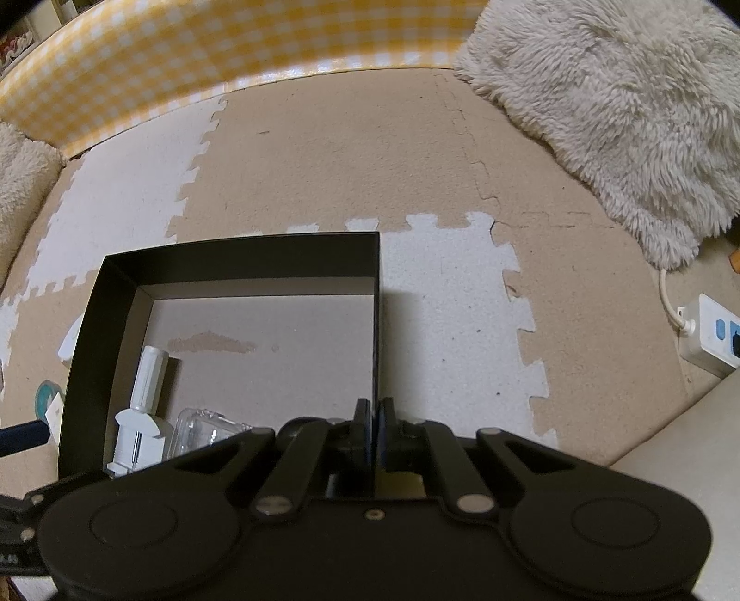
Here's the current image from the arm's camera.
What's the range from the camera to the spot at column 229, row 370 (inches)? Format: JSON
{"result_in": 8.6}
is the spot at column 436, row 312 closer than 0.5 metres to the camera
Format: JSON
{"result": true}
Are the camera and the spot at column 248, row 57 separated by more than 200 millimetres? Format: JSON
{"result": true}
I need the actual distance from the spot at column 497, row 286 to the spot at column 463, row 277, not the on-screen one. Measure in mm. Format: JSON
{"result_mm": 26}
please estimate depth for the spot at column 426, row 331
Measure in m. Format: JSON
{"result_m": 0.226}
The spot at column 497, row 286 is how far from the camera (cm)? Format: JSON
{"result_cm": 23.6}
